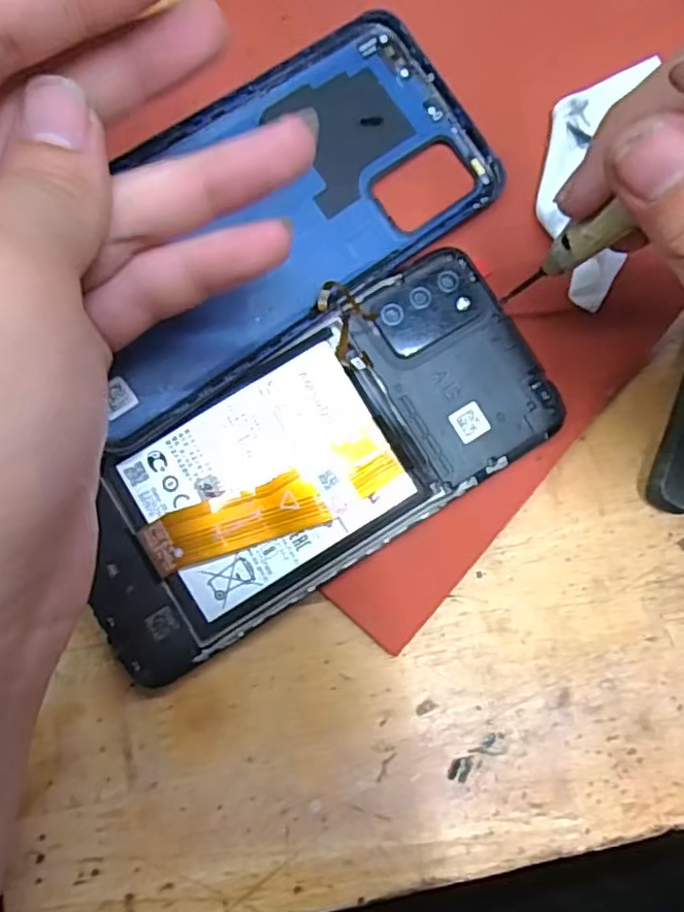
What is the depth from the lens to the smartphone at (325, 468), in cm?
20.8
